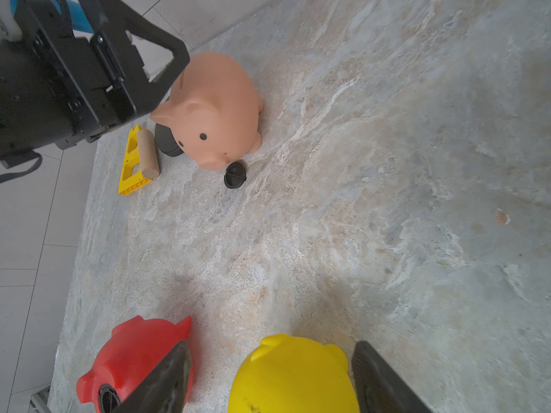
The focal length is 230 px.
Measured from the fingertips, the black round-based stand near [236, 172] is 0.250 m away.
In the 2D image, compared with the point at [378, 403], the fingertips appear higher.
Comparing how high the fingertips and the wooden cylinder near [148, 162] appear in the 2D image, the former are lower.
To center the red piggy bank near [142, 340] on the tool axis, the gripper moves 0.148 m to the left and 0.147 m down.
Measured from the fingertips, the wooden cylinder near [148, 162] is 0.417 m away.
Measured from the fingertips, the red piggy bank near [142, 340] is 0.239 m away.
